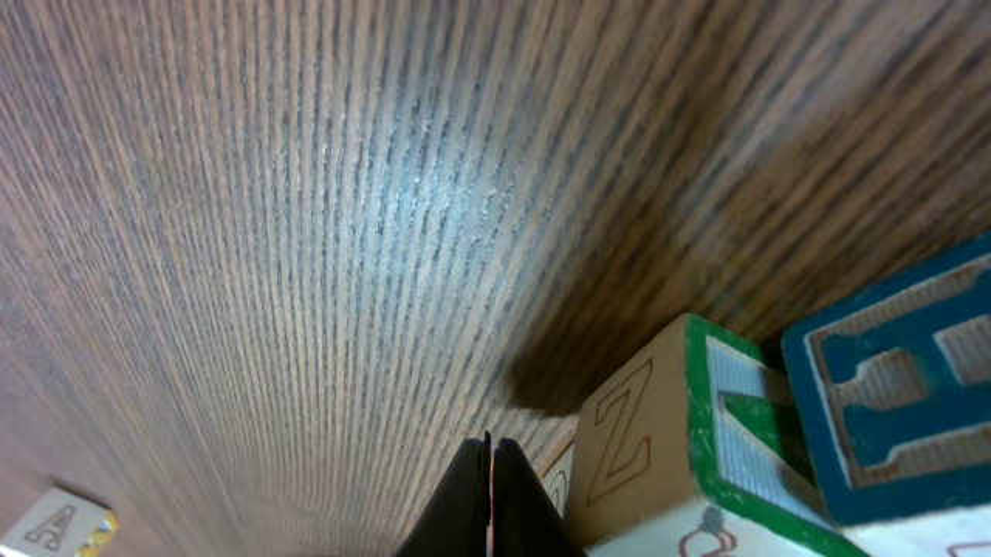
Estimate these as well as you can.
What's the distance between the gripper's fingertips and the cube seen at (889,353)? approximately 2.6 inches
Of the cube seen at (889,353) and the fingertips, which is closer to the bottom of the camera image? the fingertips
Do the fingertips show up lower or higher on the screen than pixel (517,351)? lower
